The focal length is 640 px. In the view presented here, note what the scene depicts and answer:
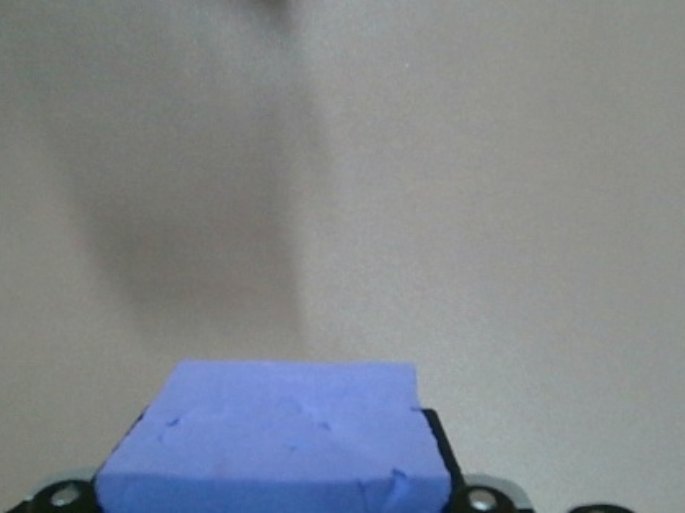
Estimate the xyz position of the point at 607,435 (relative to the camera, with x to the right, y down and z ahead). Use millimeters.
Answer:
(116, 78, 284)

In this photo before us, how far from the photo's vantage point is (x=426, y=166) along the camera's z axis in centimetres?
25.8

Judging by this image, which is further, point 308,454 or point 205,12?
point 205,12

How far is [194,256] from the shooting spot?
25.3 centimetres

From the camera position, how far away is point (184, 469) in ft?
0.388

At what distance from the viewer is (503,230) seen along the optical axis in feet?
0.870

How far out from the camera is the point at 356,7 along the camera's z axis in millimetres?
245

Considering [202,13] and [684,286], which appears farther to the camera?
[684,286]

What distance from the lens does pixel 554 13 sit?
0.253 meters

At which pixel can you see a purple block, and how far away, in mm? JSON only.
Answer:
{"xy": [269, 484], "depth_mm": 115}

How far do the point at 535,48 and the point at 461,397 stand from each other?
5.84 inches

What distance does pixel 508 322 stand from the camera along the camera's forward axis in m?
0.272

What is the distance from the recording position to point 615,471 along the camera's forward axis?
0.944 feet

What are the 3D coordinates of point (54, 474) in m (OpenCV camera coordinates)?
(-0.117, 0.089, 0.261)

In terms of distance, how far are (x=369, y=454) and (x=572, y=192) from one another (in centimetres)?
18.1

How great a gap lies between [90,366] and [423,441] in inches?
6.78

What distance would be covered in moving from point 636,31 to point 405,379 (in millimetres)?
189
